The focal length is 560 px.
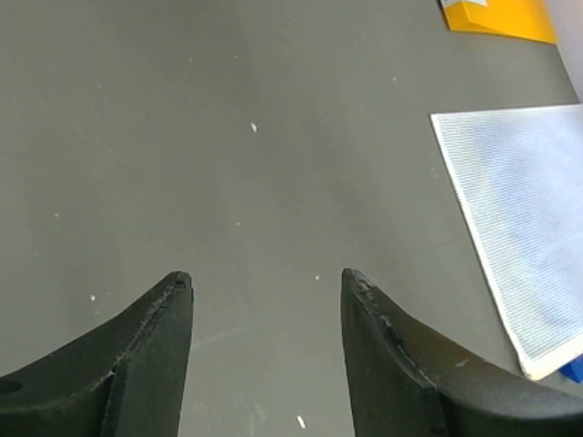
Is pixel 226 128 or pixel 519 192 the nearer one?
pixel 226 128

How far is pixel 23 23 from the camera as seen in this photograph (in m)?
0.288

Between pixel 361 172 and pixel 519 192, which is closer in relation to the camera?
pixel 361 172

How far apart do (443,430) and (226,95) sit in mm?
320

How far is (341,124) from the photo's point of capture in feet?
1.381

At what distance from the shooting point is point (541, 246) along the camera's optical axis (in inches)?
21.32

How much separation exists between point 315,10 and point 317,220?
176 mm

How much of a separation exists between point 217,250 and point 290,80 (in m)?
0.147

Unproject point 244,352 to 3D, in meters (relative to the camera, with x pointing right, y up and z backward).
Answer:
(-0.027, -0.077, -0.319)

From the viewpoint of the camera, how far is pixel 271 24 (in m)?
0.405

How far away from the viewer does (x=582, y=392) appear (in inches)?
20.66

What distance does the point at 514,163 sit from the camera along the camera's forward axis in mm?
558

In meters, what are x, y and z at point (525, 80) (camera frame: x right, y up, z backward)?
(0.260, 0.154, -0.628)

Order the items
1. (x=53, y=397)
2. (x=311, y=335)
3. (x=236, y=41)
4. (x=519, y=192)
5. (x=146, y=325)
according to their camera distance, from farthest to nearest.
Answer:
(x=519, y=192) → (x=236, y=41) → (x=311, y=335) → (x=146, y=325) → (x=53, y=397)

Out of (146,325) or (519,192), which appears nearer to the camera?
(146,325)

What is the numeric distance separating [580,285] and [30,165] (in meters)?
0.513

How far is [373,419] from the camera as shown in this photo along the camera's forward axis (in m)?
0.106

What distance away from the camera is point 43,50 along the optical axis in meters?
0.291

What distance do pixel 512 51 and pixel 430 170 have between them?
25.1 cm

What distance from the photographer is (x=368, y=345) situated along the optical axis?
0.109 metres

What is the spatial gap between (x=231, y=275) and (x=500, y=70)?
16.55 inches

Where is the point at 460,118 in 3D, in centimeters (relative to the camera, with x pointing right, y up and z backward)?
(15.7, 9.3, -52.3)

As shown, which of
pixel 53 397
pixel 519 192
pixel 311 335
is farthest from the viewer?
pixel 519 192
